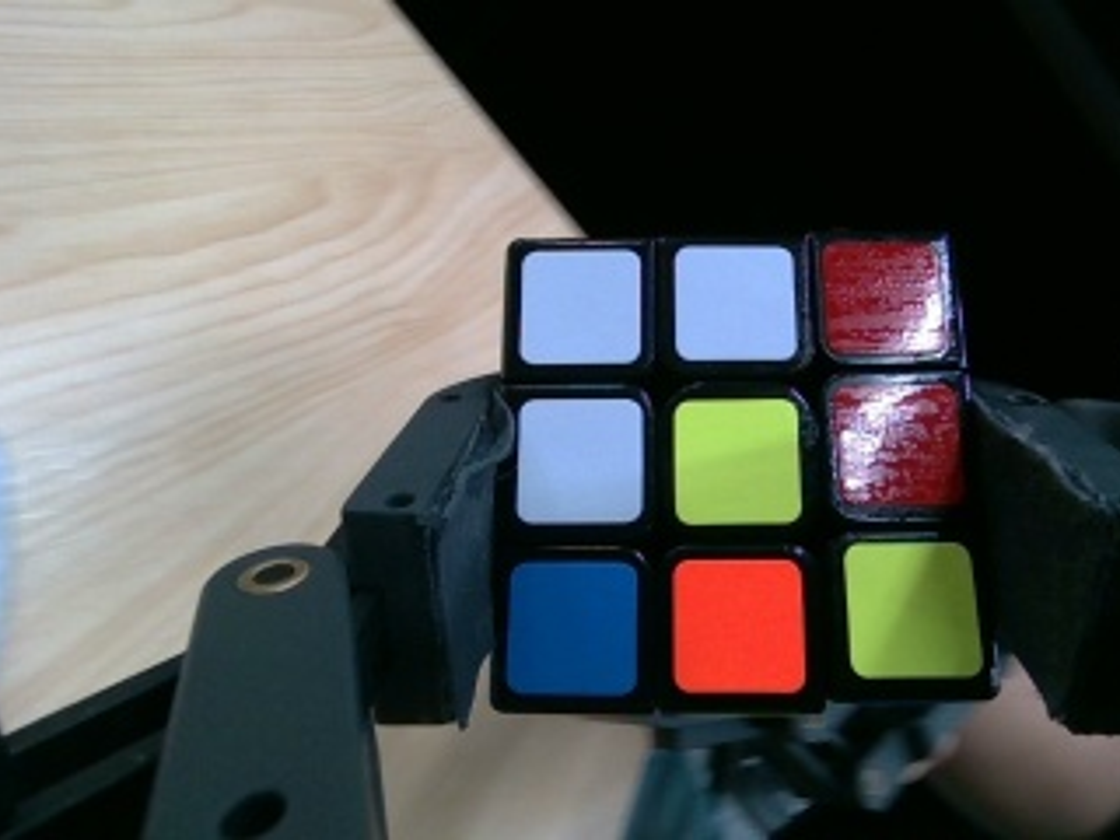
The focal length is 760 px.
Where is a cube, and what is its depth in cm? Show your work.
Position in the image: (743, 463)
Edges: (735, 238), (746, 710)
Size in the image = sqrt((746 - 735)^2 + (710 - 238)^2) = 472 px
True size: about 6.0 cm
Distance from the camera = focal length * true size / size in the image = 760 * 6.0 / 472 = 9.7 cm
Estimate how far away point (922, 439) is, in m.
0.09
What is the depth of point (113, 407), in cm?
20.1
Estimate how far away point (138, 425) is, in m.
0.20
